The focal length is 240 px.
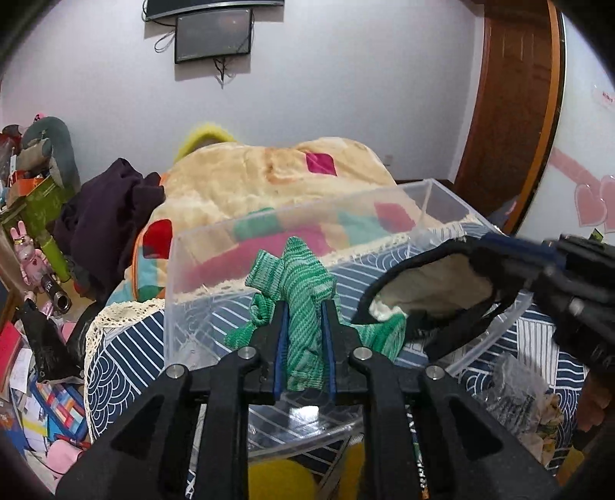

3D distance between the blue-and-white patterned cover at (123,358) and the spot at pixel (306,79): 147.0 cm
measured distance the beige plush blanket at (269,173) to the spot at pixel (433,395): 58.8 cm
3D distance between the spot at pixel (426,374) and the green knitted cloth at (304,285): 7.3 cm
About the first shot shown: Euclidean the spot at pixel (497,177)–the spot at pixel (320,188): 188.3 cm
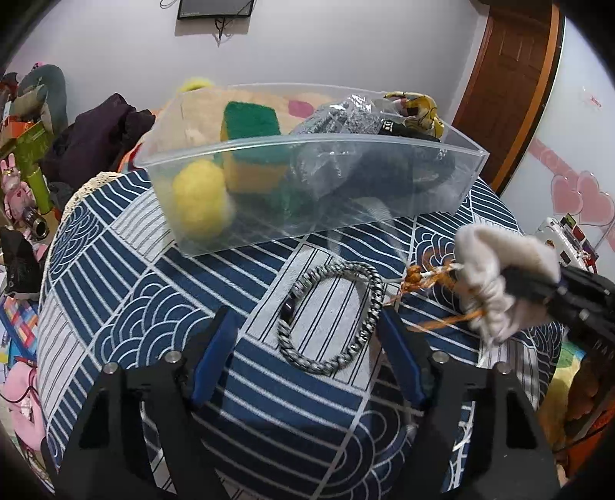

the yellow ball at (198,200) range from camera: 10.8 cm
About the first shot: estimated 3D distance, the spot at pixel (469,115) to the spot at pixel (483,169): 52.4 cm
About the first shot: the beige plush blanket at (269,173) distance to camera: 57.5 cm
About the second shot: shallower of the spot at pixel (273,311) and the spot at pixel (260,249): the spot at pixel (273,311)
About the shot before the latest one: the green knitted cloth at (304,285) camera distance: 11.7 cm
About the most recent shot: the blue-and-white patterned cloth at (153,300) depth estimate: 11.6 cm
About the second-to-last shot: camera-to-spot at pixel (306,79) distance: 112.6 cm
